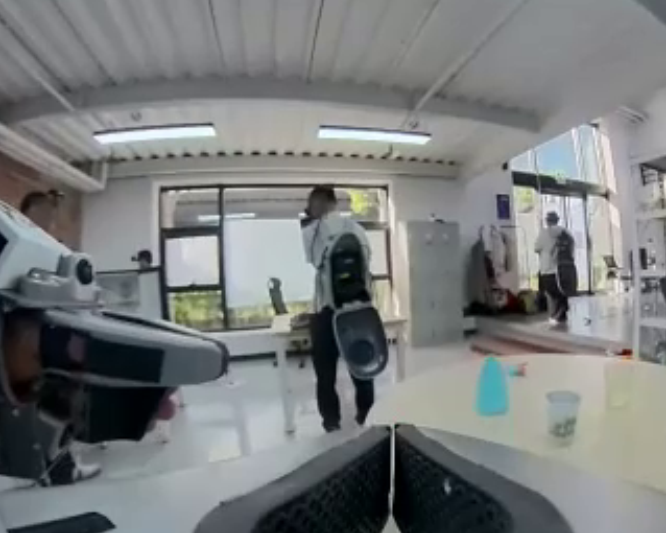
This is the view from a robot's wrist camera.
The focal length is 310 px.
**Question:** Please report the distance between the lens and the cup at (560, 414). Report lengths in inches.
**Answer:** 19 in.

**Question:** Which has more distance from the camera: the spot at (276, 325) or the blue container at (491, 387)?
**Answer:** The spot at (276, 325).

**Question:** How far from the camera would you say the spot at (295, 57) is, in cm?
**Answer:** 232 cm.

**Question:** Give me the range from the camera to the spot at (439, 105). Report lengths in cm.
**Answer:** 282 cm.

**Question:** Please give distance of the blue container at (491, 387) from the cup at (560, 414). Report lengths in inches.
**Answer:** 7 in.

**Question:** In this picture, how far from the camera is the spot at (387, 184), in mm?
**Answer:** 4891 mm.

